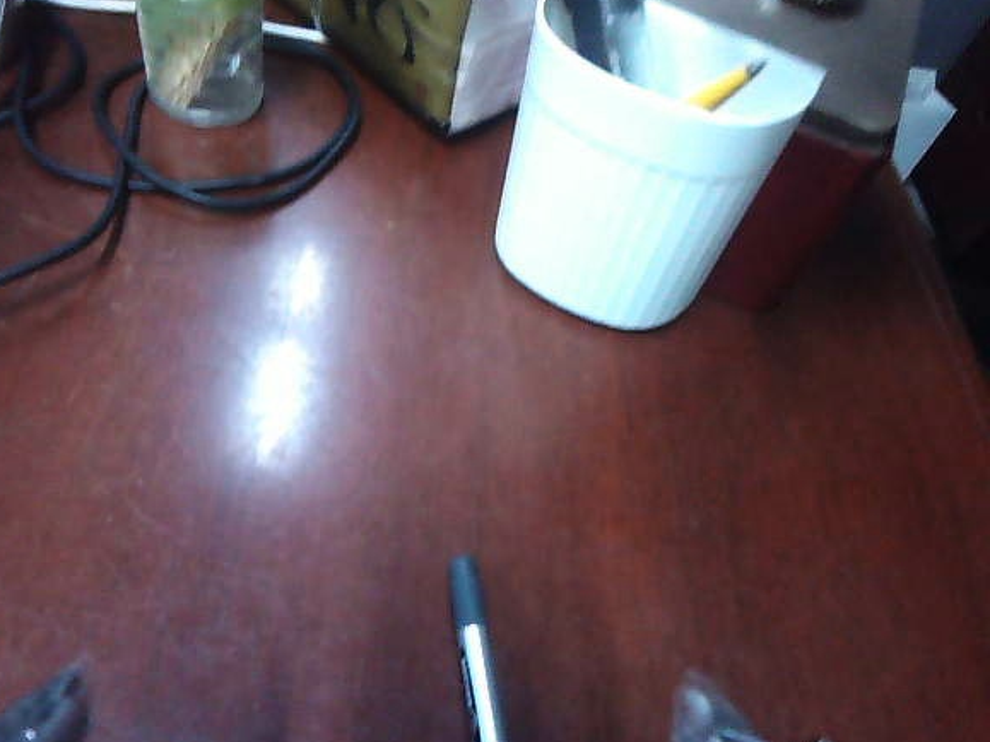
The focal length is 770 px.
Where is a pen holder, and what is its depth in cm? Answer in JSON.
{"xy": [631, 185], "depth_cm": 24.4}
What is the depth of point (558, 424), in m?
0.274
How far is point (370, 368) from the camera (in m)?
0.278
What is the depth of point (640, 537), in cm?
25.3
